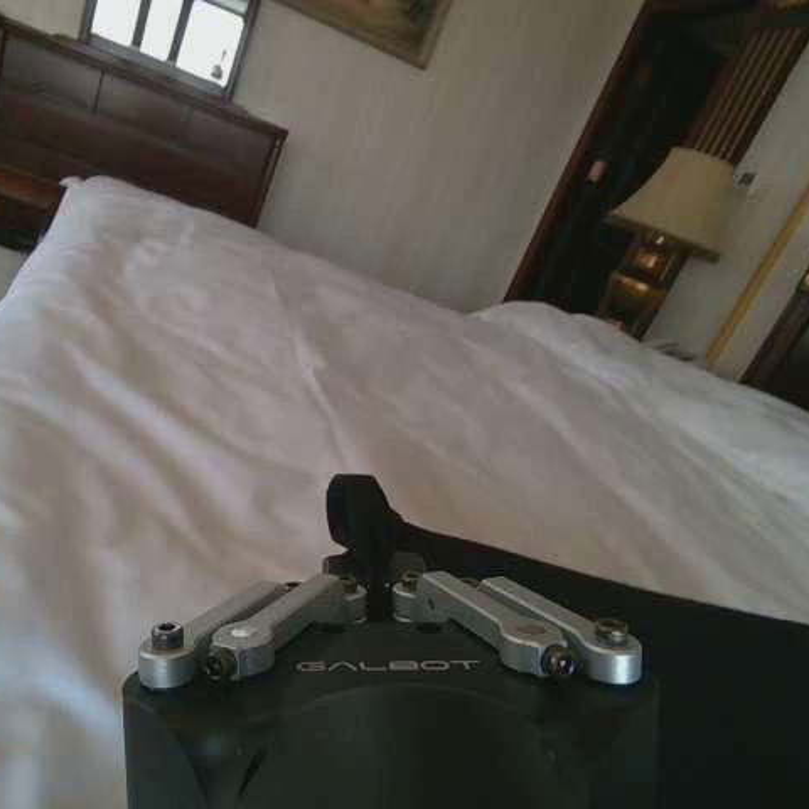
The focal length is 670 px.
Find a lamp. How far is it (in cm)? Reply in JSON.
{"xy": [683, 203], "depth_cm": 233.5}
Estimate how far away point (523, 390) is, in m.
1.018
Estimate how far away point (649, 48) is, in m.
3.292
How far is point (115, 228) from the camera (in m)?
1.055
